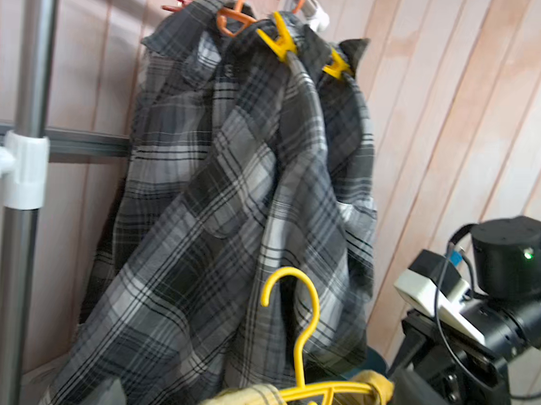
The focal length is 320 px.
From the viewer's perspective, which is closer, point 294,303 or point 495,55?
point 294,303

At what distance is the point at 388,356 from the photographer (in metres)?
0.837

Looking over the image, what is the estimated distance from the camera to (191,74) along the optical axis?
37.5 cm

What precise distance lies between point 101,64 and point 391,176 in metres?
0.649

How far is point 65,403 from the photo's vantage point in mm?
377

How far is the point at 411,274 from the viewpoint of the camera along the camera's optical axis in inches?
11.66

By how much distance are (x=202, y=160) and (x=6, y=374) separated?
263mm

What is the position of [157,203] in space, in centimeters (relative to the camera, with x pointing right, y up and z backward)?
(-14.5, -0.2, -40.9)

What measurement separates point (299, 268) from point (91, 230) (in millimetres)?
422

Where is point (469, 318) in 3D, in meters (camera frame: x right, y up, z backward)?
(0.187, -0.103, -0.314)

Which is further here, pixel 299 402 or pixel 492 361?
pixel 492 361

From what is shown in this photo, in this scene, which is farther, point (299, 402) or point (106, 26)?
point (106, 26)

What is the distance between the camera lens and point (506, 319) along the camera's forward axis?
315 millimetres

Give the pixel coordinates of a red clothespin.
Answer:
[174, 1]

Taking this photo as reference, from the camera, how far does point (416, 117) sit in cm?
77.3

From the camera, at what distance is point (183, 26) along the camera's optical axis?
38.2cm

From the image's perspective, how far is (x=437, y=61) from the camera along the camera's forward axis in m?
0.749

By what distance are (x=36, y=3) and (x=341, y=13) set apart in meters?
0.763
